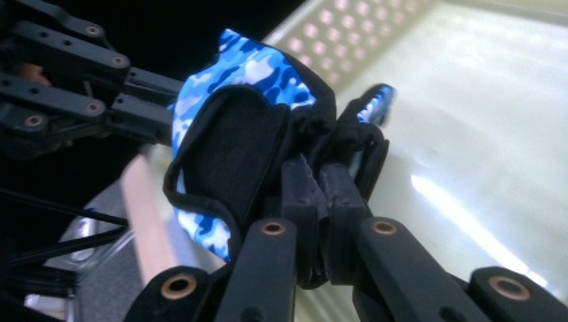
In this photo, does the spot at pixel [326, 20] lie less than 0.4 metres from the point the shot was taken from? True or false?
True
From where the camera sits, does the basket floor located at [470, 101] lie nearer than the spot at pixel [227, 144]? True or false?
False
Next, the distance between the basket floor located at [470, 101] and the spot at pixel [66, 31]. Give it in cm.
25.0 centimetres
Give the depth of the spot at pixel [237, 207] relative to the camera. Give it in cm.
9.0 centimetres
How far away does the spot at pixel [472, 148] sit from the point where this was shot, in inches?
7.3 inches
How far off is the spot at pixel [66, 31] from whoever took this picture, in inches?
6.0 inches
